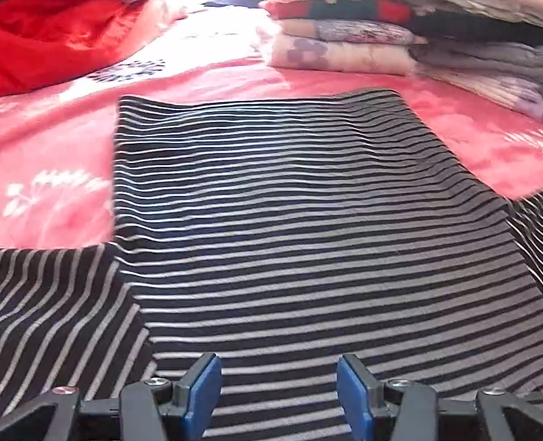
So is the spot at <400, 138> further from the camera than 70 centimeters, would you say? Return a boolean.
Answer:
false
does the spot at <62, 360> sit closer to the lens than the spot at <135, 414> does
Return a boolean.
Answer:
false
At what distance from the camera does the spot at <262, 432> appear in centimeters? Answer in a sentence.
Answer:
Measured from the camera, the spot at <262, 432> is 17 centimeters away.
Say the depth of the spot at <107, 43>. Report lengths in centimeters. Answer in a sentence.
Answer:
The estimated depth of the spot at <107, 43> from the camera is 56 centimeters.
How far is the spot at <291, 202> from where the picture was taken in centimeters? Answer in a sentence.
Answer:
Measured from the camera, the spot at <291, 202> is 30 centimeters away.
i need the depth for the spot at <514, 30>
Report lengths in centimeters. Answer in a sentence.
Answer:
From the lens, the spot at <514, 30> is about 48 centimeters away.
